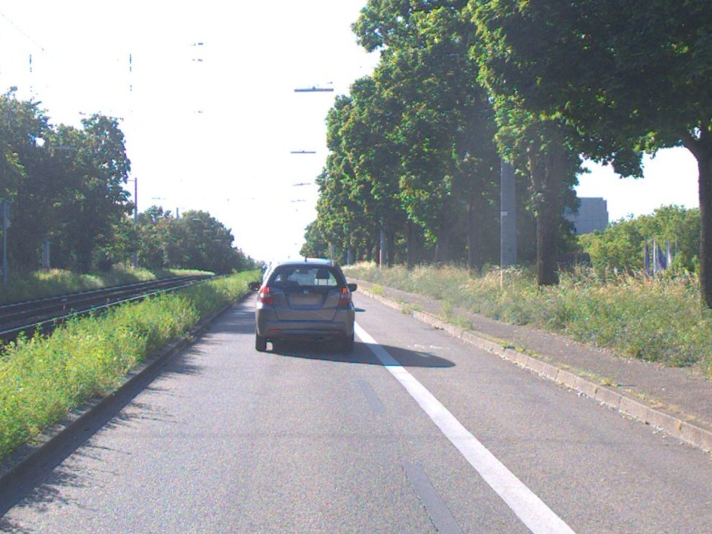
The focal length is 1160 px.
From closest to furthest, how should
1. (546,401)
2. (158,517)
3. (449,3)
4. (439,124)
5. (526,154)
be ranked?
1. (158,517)
2. (546,401)
3. (526,154)
4. (449,3)
5. (439,124)

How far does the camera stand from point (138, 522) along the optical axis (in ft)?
22.0

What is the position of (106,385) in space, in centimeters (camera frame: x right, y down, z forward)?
(-253, 114, 1167)

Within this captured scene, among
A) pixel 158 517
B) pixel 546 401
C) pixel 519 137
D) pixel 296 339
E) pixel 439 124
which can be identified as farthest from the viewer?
pixel 439 124

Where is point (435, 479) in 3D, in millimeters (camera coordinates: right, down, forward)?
(562, 1443, 8263)

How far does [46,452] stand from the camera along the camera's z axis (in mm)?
8506

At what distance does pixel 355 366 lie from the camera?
16547 mm

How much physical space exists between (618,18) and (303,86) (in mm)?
28633

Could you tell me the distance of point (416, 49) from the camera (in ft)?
151

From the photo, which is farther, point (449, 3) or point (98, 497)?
point (449, 3)

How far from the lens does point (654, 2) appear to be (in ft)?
52.1

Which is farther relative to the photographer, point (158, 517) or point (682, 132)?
point (682, 132)

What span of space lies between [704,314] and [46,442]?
37.4ft

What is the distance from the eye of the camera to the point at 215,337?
22012 millimetres

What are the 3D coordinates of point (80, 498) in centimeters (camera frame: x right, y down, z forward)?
(-177, 141, 737)

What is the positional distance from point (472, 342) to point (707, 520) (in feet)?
51.3

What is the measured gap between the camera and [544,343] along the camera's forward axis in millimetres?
20111

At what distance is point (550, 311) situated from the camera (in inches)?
932

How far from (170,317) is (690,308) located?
8.72 m

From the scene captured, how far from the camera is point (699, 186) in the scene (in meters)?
19.0

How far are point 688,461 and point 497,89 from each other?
1033cm

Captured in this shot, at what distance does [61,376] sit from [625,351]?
936 centimetres

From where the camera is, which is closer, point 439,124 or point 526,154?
point 526,154
